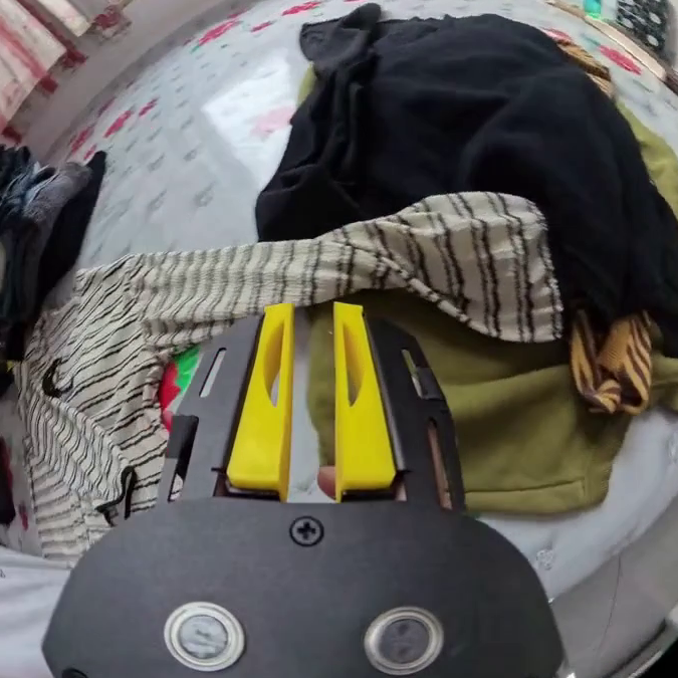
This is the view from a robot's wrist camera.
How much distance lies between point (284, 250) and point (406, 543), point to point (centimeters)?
approx. 23.2 centimeters
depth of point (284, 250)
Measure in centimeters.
approx. 23.7 centimeters
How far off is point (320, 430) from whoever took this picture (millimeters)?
approx. 209 millimeters
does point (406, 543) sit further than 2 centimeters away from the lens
yep
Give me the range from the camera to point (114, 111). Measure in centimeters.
approx. 60.3 centimeters
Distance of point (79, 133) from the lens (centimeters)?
approx. 67.1 centimeters
